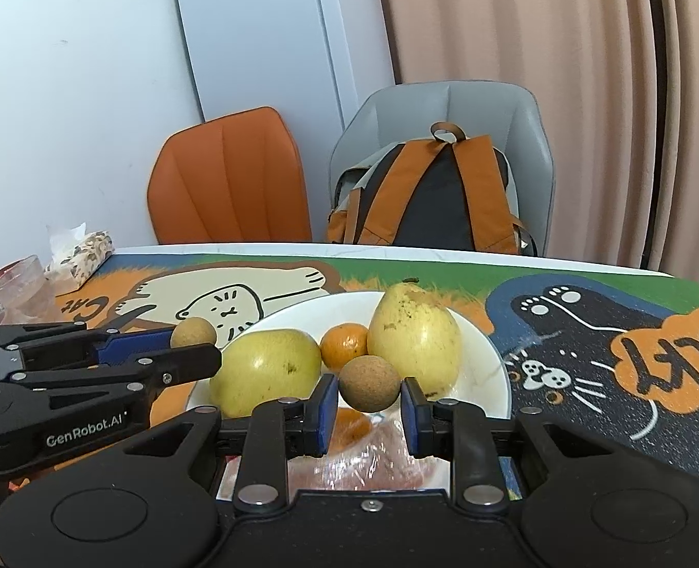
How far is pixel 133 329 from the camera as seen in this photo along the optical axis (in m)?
0.41

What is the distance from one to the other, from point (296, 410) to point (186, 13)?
4.300 ft

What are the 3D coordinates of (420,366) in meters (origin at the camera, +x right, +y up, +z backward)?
(0.041, -0.048, -0.218)

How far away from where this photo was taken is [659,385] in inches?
8.12

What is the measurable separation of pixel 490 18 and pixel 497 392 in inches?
52.94

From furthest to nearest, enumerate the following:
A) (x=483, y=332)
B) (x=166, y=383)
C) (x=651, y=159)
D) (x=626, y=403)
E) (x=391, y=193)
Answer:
1. (x=651, y=159)
2. (x=391, y=193)
3. (x=483, y=332)
4. (x=626, y=403)
5. (x=166, y=383)

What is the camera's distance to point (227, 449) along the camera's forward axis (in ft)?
0.29

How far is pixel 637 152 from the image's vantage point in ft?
3.39

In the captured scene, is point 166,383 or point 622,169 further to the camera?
point 622,169

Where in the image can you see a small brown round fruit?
(194, 333)

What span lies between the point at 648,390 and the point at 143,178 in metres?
1.19

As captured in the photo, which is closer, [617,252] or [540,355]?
[540,355]

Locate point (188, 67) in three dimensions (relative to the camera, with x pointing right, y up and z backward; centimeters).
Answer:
(-54.5, 71.8, -105.0)

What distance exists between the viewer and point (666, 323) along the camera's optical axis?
0.25 m

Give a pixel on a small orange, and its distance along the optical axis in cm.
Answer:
[344,346], 26.3 cm

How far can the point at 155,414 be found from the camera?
285 millimetres

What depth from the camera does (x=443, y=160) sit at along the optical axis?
0.66m

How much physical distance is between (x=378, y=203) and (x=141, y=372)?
0.57 meters

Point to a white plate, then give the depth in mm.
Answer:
(489, 359), 224 mm

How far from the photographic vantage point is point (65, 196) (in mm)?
751
